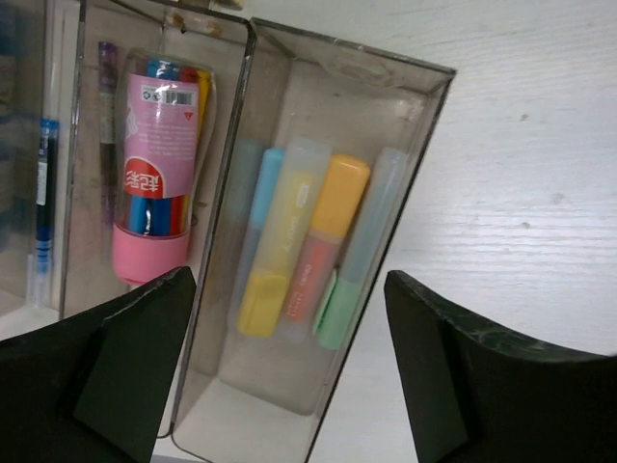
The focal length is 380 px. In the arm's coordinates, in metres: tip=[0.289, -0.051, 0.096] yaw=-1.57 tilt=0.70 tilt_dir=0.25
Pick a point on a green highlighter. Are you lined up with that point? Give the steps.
Green highlighter: at (339, 304)
Going straight down, the gripper lands at: (315, 243)
Offset right in the picture ≈ 0.013 m
Offset up in the picture ≈ -0.037 m
Picture right, in the arm's axes = (cos(yaw), sin(yaw)) = (cos(-1.57), sin(-1.57)) = (0.001, -1.000)
Picture up, in the arm's axes = (-sin(yaw), cos(yaw)) = (1.000, 0.001)
Move = offset right * picture right + offset up * picture up = 0.013 * (0.001, -1.000) + (-0.037) * (1.000, 0.001) = (-0.037, -0.013) m
New position = tip + move = (0.289, -0.051) + (-0.037, -0.013) = (0.252, -0.064) m
Length of the move = sqrt((-0.037)^2 + (-0.013)^2) = 0.039 m
Lined up (within 0.02 m)? 0.039 >= 0.02, so no
